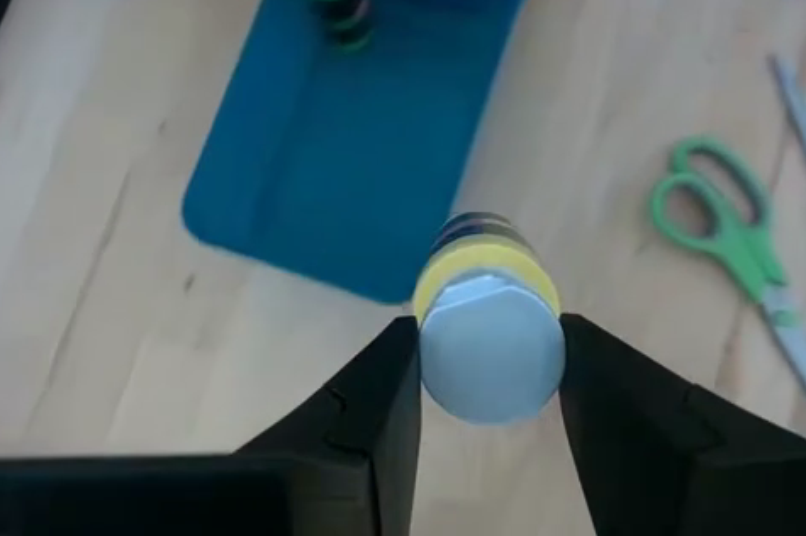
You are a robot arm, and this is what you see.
width (the white cap at (491, 341)) (millimetres): 24
the white cap at (491, 341) camera range (millimetres): 92
